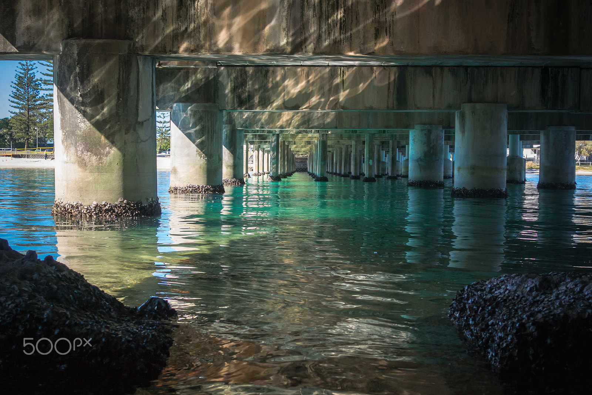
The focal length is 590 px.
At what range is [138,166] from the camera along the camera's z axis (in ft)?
49.5

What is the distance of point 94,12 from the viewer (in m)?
14.7

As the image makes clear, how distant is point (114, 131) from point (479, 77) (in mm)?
15557

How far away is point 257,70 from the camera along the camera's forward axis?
24844mm

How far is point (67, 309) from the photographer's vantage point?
4.49 metres

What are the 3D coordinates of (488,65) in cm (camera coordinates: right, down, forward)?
(761, -520, 2331)

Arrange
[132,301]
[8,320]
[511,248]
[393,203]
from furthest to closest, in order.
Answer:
[393,203], [511,248], [132,301], [8,320]

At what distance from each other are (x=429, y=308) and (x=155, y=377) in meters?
3.16

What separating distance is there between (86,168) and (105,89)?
2.00 m

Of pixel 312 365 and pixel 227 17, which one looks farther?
pixel 227 17

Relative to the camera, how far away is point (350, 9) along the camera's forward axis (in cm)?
1455

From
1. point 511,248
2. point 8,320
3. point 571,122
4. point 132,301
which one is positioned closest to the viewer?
point 8,320

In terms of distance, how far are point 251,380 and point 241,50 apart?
1161 centimetres

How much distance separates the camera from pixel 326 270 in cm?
849

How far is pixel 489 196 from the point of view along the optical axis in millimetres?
25547

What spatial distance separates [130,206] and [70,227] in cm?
203

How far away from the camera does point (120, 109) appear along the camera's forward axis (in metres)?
14.6

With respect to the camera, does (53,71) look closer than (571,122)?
Yes

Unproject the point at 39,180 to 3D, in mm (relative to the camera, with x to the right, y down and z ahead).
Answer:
(-16775, -1114, 38625)

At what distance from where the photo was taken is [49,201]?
21.0m

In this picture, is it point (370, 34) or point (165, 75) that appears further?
point (165, 75)

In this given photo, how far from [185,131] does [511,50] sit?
15459 millimetres

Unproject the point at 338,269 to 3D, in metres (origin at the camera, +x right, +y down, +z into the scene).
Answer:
(0.62, 1.05, 8.62)
